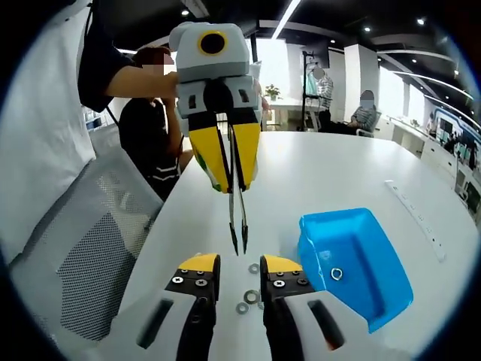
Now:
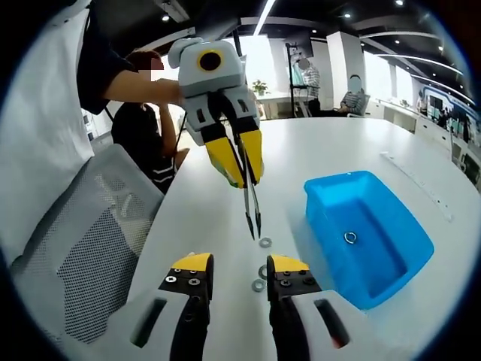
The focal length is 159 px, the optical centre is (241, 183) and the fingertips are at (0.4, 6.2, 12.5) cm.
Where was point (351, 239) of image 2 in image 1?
[337, 276]
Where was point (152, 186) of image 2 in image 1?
[152, 192]
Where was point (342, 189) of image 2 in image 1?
[337, 225]
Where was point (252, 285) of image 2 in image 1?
[236, 308]
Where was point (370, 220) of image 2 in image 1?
[360, 257]
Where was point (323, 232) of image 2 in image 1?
[311, 266]
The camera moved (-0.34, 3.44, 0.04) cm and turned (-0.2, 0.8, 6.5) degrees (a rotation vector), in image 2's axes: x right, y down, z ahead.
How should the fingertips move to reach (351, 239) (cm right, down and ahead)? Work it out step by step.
Same point in image 1: (337, 276)
Lens distortion: too large to triangulate
Estimated depth: about 15.7 cm
Right of the camera: about 13.9 cm
Down from the camera: about 7.0 cm
Offset = (right, down, depth) - fingertips = (13.9, 7.0, 15.7) - (0.4, 6.2, 12.5) = (13.5, 0.8, 3.2) cm
Would the fingertips close on that exact spot? no
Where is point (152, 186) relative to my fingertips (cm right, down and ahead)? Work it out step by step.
Same point in image 1: (152, 192)
Lens distortion: too large to triangulate
Estimated depth: about 29.5 cm
Right of the camera: about -18.6 cm
Down from the camera: about 0.5 cm
Offset = (right, down, depth) - fingertips = (-18.6, 0.5, 29.5) - (0.4, 6.2, 12.5) = (-19.0, -5.7, 17.0) cm
Would the fingertips close on that exact spot? no
